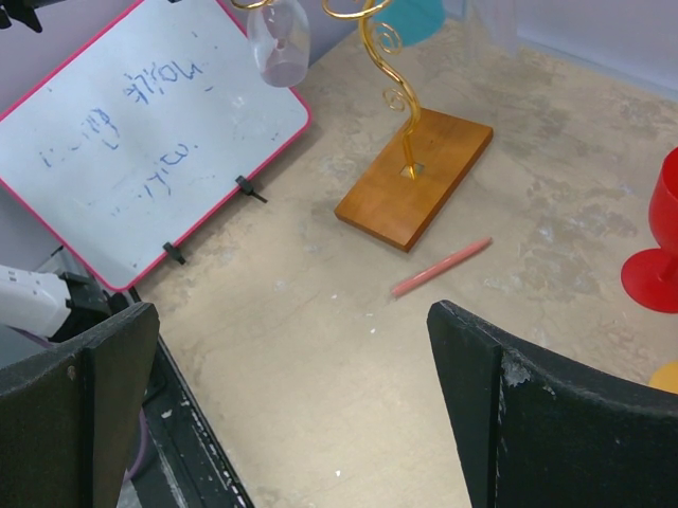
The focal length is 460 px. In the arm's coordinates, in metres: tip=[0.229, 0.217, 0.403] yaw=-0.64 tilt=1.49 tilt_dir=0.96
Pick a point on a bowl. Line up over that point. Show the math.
Bowl: pixel (279, 43)
Spot straight below the gripper: (436, 479)
Gap right in the image: about -0.067 m
Gap up in the image: about 0.391 m
Image right, in the arm's axes = (cos(yaw), sin(yaw)) = (cos(-0.64), sin(-0.64)) = (0.802, -0.597)
Image up, in the arm's axes = (-sin(yaw), cos(yaw)) = (0.597, 0.802)
Move = gap right * image right + gap up * image up = -0.067 * (0.802, -0.597) + 0.391 * (0.597, 0.802) = (0.180, 0.354) m
Goal = tip + move = (0.229, 0.217) + (0.180, 0.354) = (0.409, 0.571) m
Distance to move = sqrt(0.180^2 + 0.354^2) = 0.397 m
Lined up before the move (within 0.02 m)? 0.397 >= 0.02, so no
